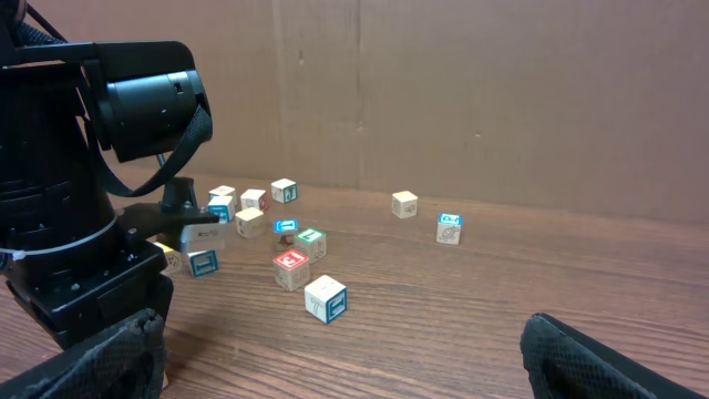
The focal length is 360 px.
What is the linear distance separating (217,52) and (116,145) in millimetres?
503

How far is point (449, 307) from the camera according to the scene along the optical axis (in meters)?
0.37

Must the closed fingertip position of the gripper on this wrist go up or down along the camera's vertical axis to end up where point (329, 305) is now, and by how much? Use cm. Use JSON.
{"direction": "down", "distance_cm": 6.9}

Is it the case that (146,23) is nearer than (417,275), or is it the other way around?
(417,275)

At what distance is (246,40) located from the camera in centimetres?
61.2

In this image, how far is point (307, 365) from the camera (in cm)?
30.9

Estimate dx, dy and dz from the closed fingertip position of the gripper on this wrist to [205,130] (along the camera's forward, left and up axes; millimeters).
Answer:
(133, 93, 78)

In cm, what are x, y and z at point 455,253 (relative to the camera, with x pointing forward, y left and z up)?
(46.2, -13.4, -7.1)

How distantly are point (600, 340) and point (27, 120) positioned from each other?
455 millimetres

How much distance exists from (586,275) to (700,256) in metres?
0.17

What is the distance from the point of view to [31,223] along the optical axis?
0.19 m

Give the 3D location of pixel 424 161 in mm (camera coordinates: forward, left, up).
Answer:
(606, -124, 62)

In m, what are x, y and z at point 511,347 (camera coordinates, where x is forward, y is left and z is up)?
(0.323, -0.145, -0.135)

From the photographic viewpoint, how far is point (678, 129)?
48.6cm

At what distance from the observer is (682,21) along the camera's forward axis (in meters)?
0.44

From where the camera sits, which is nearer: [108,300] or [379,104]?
[108,300]

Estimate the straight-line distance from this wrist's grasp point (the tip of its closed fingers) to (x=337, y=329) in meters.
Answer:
0.27

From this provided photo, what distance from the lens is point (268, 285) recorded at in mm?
408

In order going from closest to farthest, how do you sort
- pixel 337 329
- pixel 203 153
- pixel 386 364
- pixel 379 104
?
pixel 386 364 < pixel 337 329 < pixel 379 104 < pixel 203 153

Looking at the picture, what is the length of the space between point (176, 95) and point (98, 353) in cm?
18.2

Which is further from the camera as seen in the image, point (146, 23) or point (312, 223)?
point (146, 23)

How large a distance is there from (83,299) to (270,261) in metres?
0.26

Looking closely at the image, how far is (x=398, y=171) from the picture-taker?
2.057 feet

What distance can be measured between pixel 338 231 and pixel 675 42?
1.637 feet

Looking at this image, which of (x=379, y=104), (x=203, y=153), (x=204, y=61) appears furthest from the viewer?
(x=203, y=153)

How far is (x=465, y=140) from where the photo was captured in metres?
0.57

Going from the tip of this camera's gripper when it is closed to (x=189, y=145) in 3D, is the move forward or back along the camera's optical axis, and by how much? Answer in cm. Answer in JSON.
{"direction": "forward", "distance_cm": 13.0}
